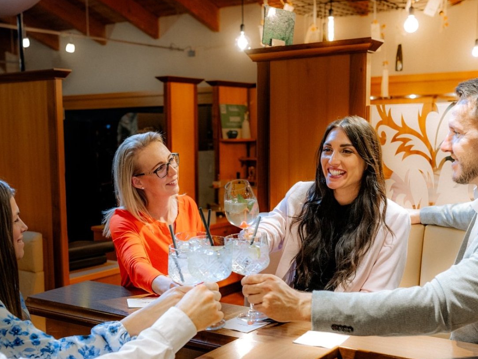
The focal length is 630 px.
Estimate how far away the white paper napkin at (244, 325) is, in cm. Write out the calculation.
Endpoints: (223, 327), (268, 323)
Physical span ~ 14.5 cm
Span in pixels = sqrt((268 - 223)**2 + (327 - 323)**2) = 45 px
Distance from the camera = focal length * physical span / span in pixels = 630 * 14.5 / 45 = 203.0 cm
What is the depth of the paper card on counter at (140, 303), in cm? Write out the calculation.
Endpoints: (126, 300), (157, 298)
Physical span ~ 11.9 cm
Span in pixels = sqrt((157 - 126)**2 + (300 - 298)**2) = 31 px
Distance from the camera = focal length * physical span / span in pixels = 630 * 11.9 / 31 = 241.8 cm
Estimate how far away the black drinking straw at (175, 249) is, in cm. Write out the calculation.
Endpoints: (169, 224), (182, 281)
Physical span ~ 17.0 cm
Span in pixels = sqrt((182 - 169)**2 + (281 - 224)**2) = 58 px
Distance from the camera = focal length * physical span / span in pixels = 630 * 17.0 / 58 = 184.7 cm
